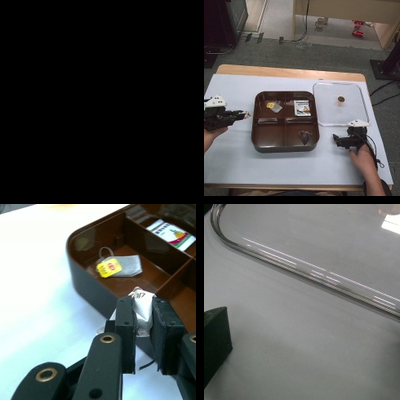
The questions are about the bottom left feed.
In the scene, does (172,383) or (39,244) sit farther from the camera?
(39,244)

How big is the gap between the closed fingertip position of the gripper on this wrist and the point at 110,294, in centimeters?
7.1

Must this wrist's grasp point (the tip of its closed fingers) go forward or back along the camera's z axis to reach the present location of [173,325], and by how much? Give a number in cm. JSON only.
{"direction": "back", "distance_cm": 3.9}

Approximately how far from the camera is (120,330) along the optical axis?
7.6 cm

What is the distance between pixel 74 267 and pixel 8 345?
114 mm

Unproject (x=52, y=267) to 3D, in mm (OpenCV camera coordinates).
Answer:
(-66, -52, 277)

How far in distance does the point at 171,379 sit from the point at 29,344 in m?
0.162

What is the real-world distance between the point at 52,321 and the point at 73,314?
0.083ft

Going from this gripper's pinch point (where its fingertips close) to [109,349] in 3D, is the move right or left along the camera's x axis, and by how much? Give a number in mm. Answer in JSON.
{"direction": "left", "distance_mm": 23}

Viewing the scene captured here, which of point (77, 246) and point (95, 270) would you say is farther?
point (95, 270)

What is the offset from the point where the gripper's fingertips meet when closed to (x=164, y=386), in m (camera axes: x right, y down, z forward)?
(0.044, 0.084, 0.071)

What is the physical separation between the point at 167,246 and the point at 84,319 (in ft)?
0.499

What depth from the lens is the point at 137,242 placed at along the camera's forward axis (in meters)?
0.279

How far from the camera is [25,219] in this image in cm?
34.1

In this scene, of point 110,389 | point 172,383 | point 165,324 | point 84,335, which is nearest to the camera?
point 110,389

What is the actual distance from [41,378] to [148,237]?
9.81 inches

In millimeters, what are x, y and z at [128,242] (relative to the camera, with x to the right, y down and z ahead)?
(52, -100, 294)

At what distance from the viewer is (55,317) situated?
23.1 cm

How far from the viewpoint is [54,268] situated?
0.275 metres

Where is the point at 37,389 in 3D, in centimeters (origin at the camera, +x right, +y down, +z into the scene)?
(-1.7, 2.5, 5.4)

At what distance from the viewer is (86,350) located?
0.679 feet

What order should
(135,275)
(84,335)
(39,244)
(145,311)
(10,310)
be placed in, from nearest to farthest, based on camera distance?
(145,311)
(84,335)
(10,310)
(135,275)
(39,244)

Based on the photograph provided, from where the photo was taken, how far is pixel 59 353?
20.6cm

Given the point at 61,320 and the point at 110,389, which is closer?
the point at 110,389

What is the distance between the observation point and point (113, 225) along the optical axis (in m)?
0.268

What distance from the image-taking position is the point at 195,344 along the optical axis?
0.203 feet

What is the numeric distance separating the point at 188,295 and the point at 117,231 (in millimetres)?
149
